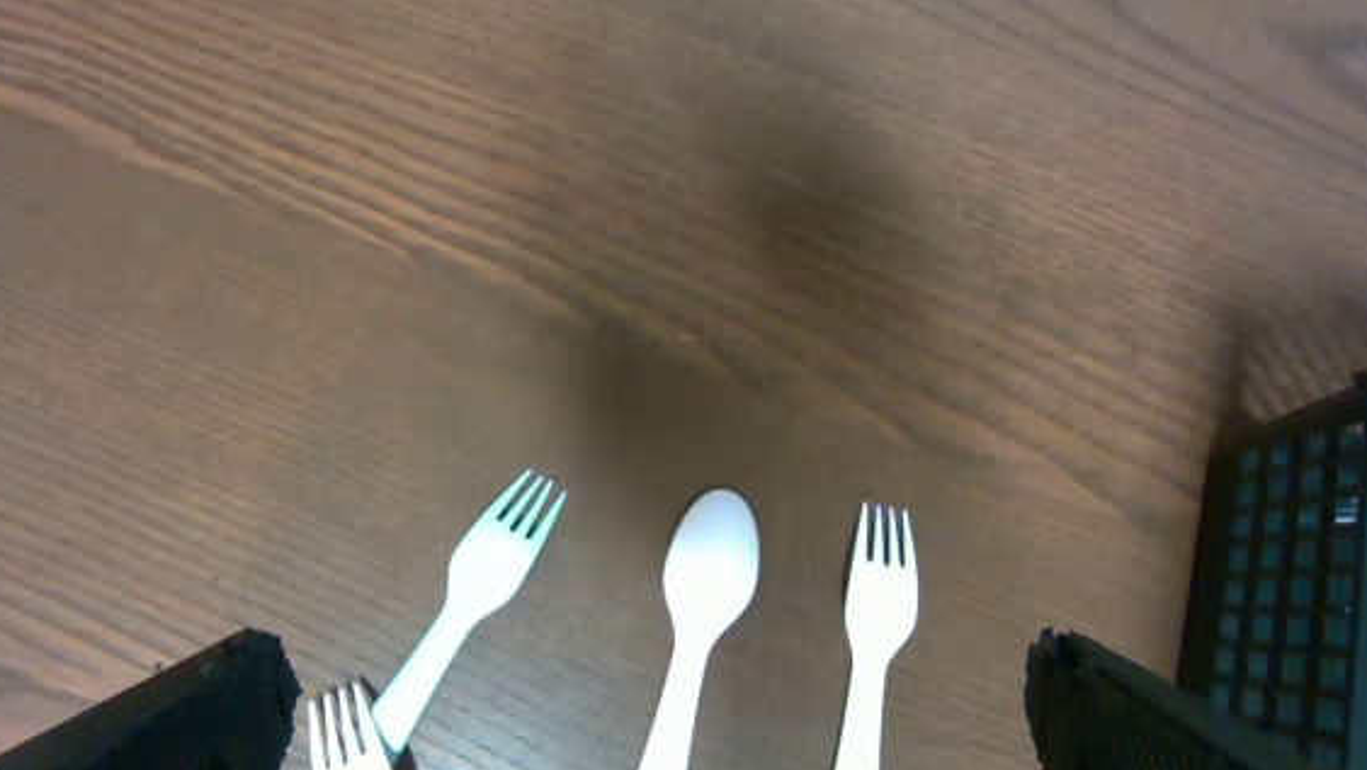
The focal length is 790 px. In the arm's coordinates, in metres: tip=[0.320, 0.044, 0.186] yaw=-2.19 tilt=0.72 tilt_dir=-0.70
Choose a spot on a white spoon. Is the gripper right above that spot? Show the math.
White spoon: pixel (712, 555)
Going straight down, the gripper lands at: (609, 632)
Gap right in the image ≈ 0.035 m
Gap up in the image ≈ 0.028 m
Image right, in the arm's axes = (cos(yaw), sin(yaw)) = (cos(-2.19), sin(-2.19)) = (-0.580, -0.814)
Image up, in the arm's axes = (-sin(yaw), cos(yaw)) = (0.814, -0.580)
Move = gap right × image right + gap up × image up = 0.035 × (-0.580, -0.814) + 0.028 × (0.814, -0.580) = (0.002, -0.045) m
New position = tip + move = (0.320, 0.044) + (0.002, -0.045) = (0.322, -0.001) m
Length of the move = √(0.002² + (-0.045)²) = 0.045 m
Lined up (within 0.02 m)? 0.045 ≥ 0.02, so no
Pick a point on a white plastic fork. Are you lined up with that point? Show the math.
White plastic fork: pixel (345, 739)
Going straight down, the gripper lands at: (609, 632)
Gap right in the image ≈ -0.089 m
Gap up in the image ≈ -0.035 m
Image right, in the arm's axes = (cos(yaw), sin(yaw)) = (cos(-2.19), sin(-2.19)) = (-0.580, -0.814)
Image up, in the arm's axes = (-sin(yaw), cos(yaw)) = (0.814, -0.580)
Move = gap right × image right + gap up × image up = -0.089 × (-0.580, -0.814) + (-0.035) × (0.814, -0.580) = (0.023, 0.093) m
New position = tip + move = (0.320, 0.044) + (0.023, 0.093) = (0.343, 0.137) m
Length of the move = √(0.023² + 0.093²) = 0.096 m
Lined up (within 0.02 m)? 0.096 ≥ 0.02, so no
